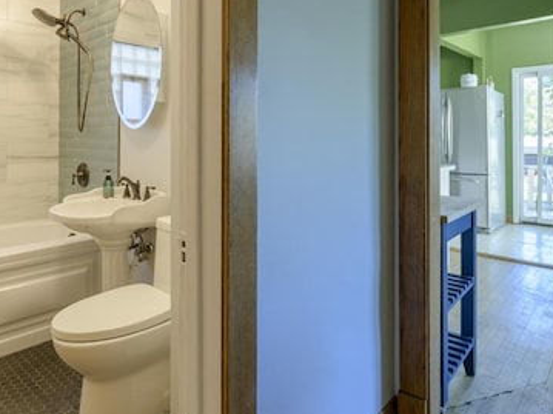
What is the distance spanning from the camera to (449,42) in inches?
185

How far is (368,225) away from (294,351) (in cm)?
50

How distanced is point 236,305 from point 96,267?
6.44 ft

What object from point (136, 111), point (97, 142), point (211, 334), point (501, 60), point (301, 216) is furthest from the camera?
point (501, 60)

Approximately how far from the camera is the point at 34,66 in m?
2.95

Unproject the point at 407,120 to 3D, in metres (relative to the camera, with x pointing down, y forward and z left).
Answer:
(-0.31, 1.45, -0.45)

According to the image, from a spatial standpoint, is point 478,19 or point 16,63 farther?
point 478,19

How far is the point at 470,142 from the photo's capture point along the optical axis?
4.91 metres

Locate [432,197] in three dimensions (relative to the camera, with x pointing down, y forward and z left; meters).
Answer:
(-0.04, 1.48, -0.53)

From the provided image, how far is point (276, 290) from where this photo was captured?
107 cm

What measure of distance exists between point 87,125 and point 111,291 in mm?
1489

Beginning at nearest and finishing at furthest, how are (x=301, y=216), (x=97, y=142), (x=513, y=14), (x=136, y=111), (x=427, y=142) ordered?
(x=301, y=216) → (x=427, y=142) → (x=136, y=111) → (x=97, y=142) → (x=513, y=14)

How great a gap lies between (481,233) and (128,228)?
166 inches

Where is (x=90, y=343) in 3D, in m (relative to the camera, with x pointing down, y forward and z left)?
(0.49, 1.50, 0.68)

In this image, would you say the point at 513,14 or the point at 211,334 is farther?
the point at 513,14

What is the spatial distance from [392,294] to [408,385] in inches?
12.4

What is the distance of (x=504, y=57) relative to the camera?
217 inches

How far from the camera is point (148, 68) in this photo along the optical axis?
2269 millimetres

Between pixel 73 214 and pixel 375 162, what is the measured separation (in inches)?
60.3

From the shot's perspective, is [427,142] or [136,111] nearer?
[427,142]

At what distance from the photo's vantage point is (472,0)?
157 inches

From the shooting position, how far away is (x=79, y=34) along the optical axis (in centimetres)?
278

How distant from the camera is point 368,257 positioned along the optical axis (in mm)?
1438
